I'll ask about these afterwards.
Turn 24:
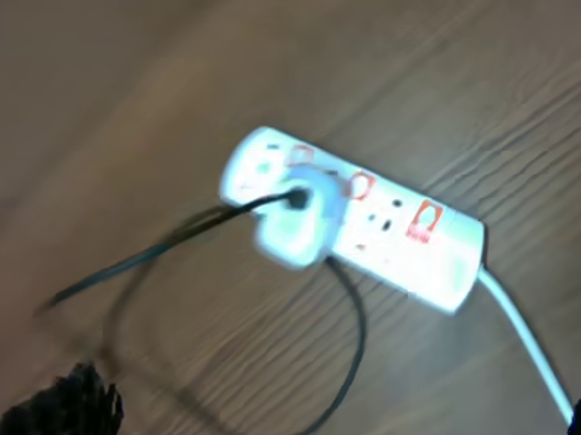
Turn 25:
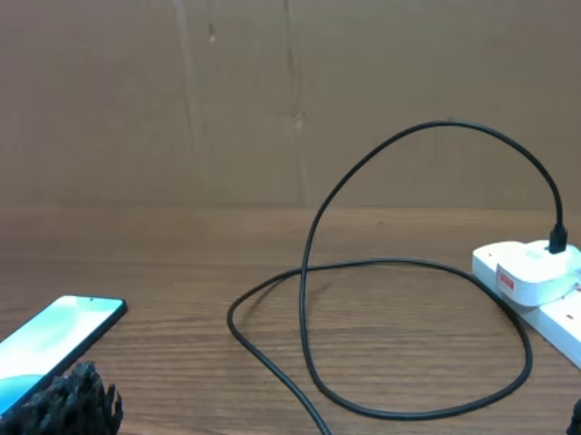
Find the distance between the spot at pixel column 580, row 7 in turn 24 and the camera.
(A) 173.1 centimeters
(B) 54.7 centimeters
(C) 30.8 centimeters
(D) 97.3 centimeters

C

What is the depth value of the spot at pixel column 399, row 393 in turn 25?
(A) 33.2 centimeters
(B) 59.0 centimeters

A

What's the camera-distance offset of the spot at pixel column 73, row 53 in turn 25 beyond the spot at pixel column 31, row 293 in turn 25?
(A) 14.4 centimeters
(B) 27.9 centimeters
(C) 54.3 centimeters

A

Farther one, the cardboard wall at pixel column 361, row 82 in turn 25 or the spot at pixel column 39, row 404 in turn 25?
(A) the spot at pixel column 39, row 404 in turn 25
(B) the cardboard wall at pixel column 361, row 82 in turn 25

B

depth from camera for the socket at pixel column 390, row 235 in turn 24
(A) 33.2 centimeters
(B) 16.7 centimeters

A

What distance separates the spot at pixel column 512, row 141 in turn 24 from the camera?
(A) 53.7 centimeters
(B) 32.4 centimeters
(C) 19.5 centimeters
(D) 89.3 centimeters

B

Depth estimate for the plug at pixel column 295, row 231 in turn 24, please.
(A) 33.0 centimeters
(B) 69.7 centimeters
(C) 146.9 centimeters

A

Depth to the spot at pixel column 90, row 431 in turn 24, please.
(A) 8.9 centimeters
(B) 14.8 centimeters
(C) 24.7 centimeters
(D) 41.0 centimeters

A

